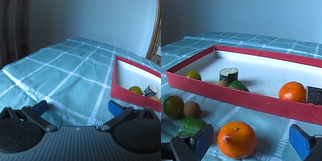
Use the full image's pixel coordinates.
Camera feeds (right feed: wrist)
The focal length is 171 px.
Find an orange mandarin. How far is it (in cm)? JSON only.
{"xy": [292, 91], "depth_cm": 25.3}
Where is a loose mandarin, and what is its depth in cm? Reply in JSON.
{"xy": [236, 139], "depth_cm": 17.1}
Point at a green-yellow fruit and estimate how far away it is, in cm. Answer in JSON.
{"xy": [192, 75], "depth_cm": 30.2}
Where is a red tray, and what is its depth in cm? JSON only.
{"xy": [253, 102], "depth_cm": 25.6}
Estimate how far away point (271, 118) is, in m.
0.248
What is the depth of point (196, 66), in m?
0.397
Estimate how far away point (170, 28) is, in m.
1.003
